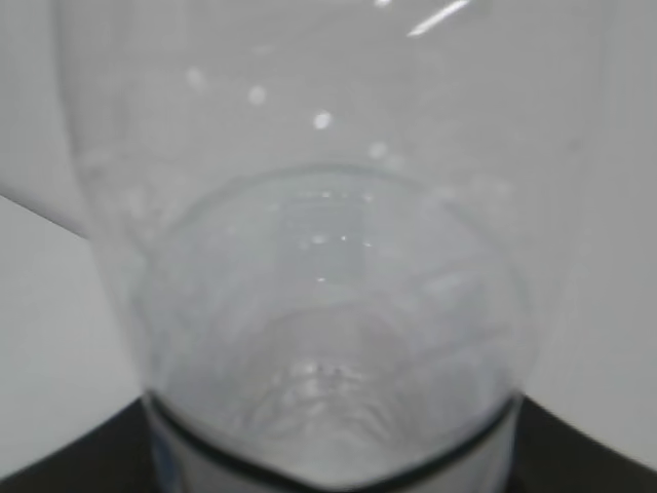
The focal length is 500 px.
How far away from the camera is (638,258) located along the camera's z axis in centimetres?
31.8

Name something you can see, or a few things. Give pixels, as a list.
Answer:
- bottle (329, 309)

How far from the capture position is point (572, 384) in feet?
1.22

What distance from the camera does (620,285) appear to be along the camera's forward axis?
32.8 cm

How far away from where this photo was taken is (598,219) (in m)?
0.32

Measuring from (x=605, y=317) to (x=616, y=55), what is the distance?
0.17 m

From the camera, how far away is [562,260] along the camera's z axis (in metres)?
0.34

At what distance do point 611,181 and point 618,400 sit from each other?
0.523 ft

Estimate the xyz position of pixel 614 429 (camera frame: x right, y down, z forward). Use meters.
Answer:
(0.205, 0.146, 0.367)

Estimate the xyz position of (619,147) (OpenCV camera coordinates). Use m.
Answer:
(0.172, -0.048, 0.303)

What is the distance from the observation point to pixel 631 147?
11.79 inches

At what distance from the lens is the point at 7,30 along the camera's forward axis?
14.71 inches

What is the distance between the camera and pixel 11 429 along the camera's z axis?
1.311 feet
